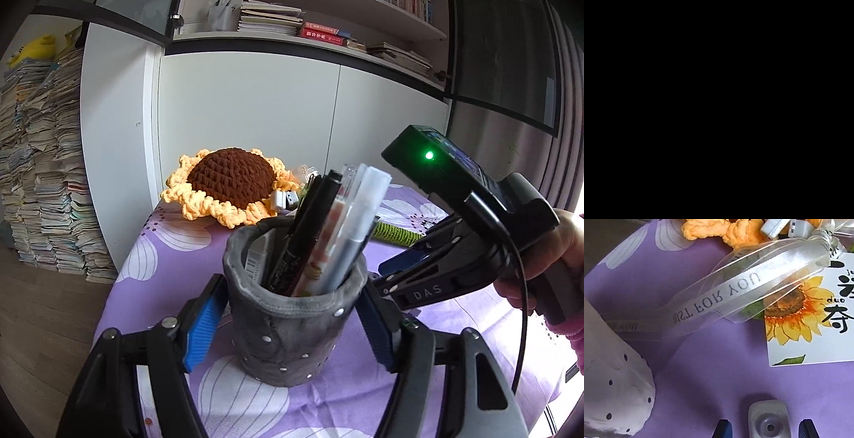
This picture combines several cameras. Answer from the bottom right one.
Query: Please give distance of the gift card seen at (841, 309) from the purple floral tablecloth seen at (698, 375).
Result: Around 10.8 cm
Query: What's the depth of the surface at (710, 326) in this frame?
Result: Around 16.5 cm
Query: I want to know how far the gift card seen at (841, 309) is from the camera.
Result: Around 12.5 cm
Query: Camera distance of the purple floral tablecloth seen at (698, 375)?
Result: Around 14.8 cm
Query: whats closer to the camera the surface at (632, 296) or the surface at (740, 428)
Result: The surface at (740, 428)
